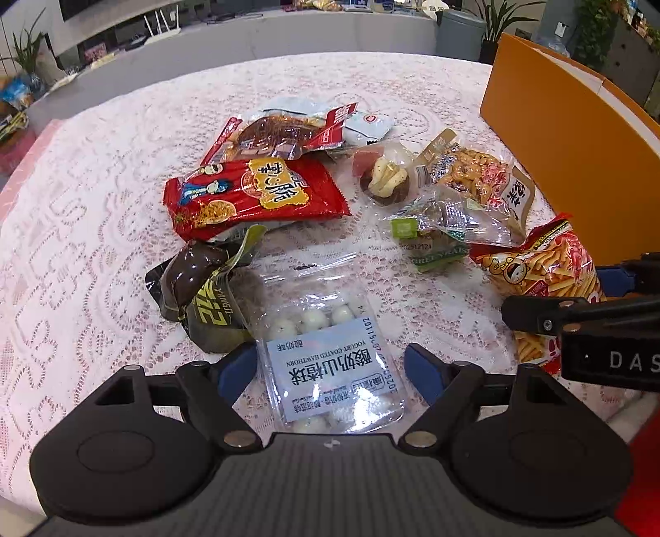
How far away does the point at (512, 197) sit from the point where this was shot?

About 21.6 cm from the camera.

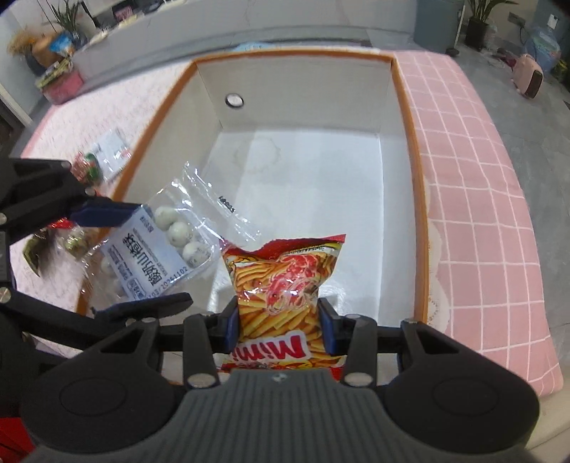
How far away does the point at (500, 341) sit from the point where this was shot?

About 18.7 cm from the camera.

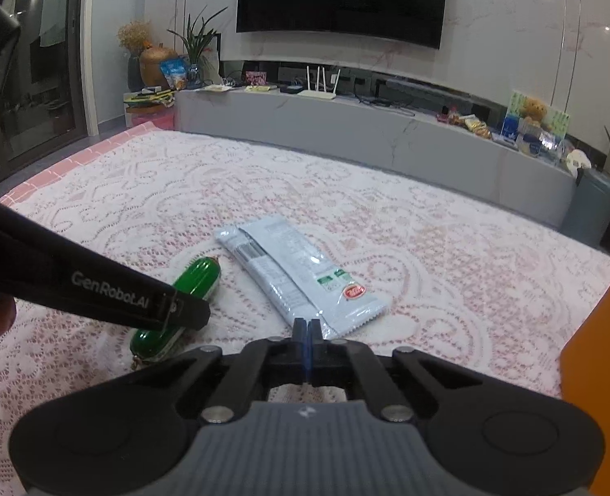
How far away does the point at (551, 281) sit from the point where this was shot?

About 22.5 cm from the camera.

